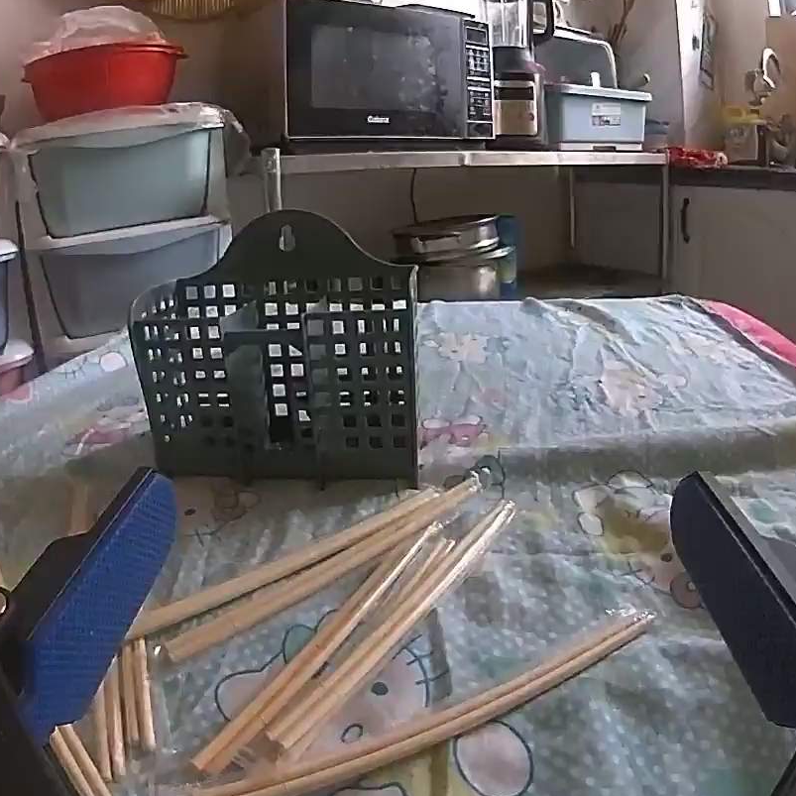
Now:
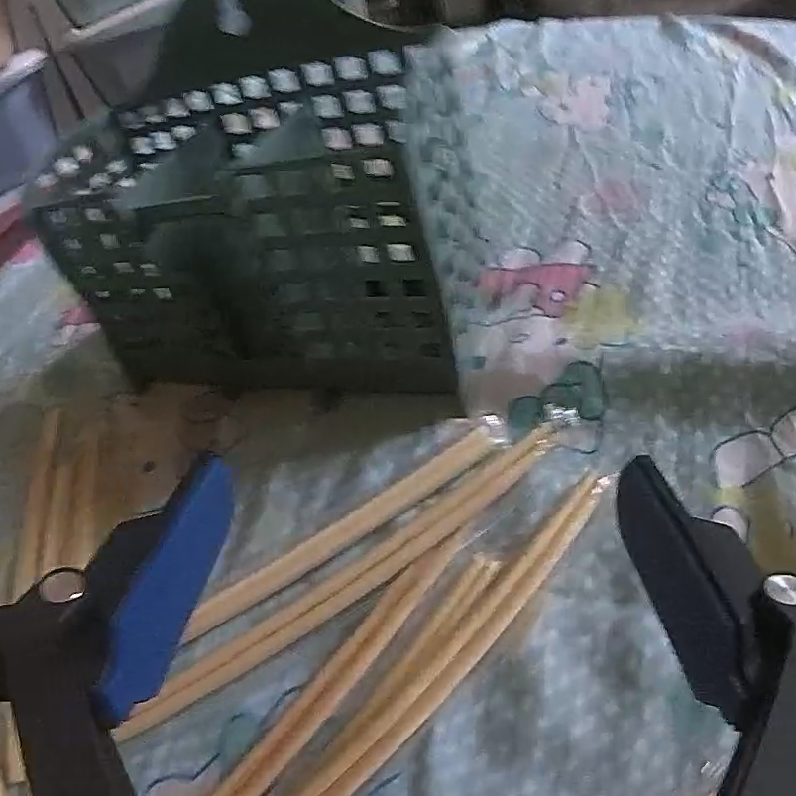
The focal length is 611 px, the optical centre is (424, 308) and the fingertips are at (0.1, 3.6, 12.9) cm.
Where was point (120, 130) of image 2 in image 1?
[183, 298]
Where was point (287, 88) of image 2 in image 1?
[311, 291]
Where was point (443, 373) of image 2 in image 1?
[408, 461]
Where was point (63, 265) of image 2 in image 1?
[144, 368]
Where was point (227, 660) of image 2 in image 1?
[276, 600]
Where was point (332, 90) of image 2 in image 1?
[341, 296]
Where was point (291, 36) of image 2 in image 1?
[320, 259]
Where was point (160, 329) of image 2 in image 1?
[202, 428]
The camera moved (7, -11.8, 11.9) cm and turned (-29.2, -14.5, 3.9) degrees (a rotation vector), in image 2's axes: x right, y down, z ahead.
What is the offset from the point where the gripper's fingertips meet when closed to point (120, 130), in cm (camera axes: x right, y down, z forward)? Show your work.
Same point in image 1: (183, 298)
Lens distortion: too large to triangulate
Depth by eye: about 25.6 cm
Right of the camera: about -14.5 cm
Down from the camera: about -8.5 cm
Offset = (right, down, depth) - fingertips = (-14.5, -8.5, 25.6) - (0.1, 3.6, 12.9) = (-14.6, -12.1, 12.7) cm
Would closing now pinch that exact spot? no
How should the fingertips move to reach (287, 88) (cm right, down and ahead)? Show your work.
Same point in image 1: (311, 291)
Lens distortion: large, but it has little effect on this depth
With the camera's turn undone = (311, 291) rotated by (29.2, 14.5, -3.9) degrees = (452, -51)
Disparity in x = 452 - 287 = 165 px
Pixels from centre = 452 - 424 = 28 px
Depth = (focal length * move right - pixels from centre * move ahead) / disparity = (611 * 7 - 28 * 11.9) / 165 = (4277 - 333.2) / 165 = 3943.8 / 165 = 23.9 cm
Right of the camera: about -5.7 cm
Down from the camera: about -9.2 cm
Offset = (right, down, depth) - fingertips = (-5.7, -9.2, 23.9) - (0.1, 3.6, 12.9) = (-5.8, -12.8, 11.0) cm
Would closing now pinch that exact spot? no
